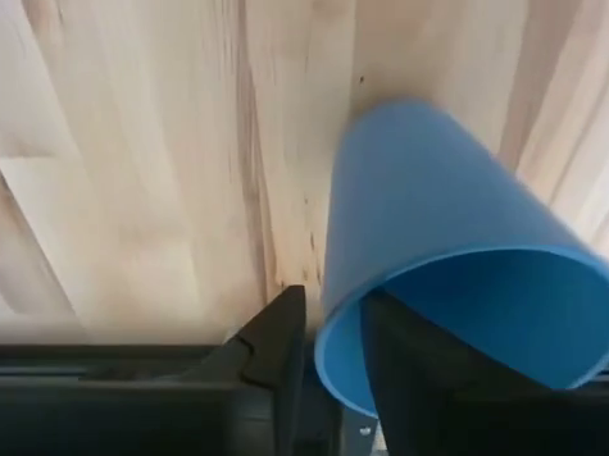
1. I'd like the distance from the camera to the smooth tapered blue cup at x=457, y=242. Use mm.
about 95 millimetres
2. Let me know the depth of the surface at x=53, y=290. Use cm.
about 27.8 centimetres
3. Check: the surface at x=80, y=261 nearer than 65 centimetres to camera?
yes
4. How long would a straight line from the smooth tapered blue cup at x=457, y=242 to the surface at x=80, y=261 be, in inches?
about 9.6 inches
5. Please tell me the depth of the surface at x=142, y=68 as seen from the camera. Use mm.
about 186 millimetres
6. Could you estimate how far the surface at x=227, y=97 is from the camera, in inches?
about 7.7 inches
